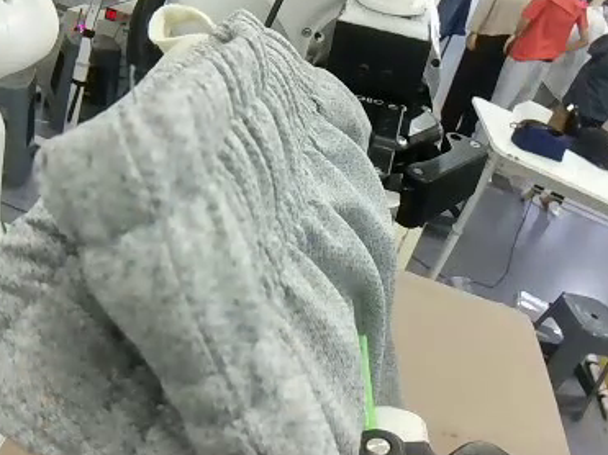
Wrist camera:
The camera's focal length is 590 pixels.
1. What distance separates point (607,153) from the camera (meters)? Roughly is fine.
2.0
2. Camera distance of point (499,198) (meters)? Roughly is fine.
3.8
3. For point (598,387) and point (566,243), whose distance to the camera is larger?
point (566,243)
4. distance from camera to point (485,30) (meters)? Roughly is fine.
3.8
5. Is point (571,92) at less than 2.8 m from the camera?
Nope.
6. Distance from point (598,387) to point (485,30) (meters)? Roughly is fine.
2.7
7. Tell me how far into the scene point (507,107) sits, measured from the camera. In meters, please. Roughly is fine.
3.8
